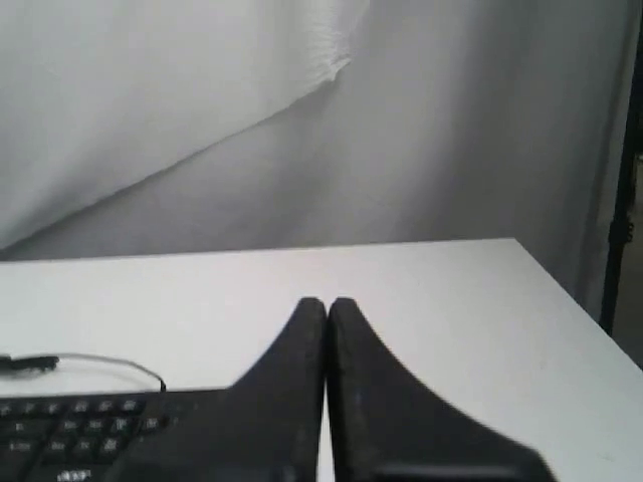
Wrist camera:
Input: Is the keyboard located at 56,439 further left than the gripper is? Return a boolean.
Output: True
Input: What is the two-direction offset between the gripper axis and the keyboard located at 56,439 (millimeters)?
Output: 195mm to the left; 207mm down
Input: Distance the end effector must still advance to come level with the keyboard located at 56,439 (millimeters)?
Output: ~191mm
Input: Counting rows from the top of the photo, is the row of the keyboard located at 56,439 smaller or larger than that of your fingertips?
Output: Larger
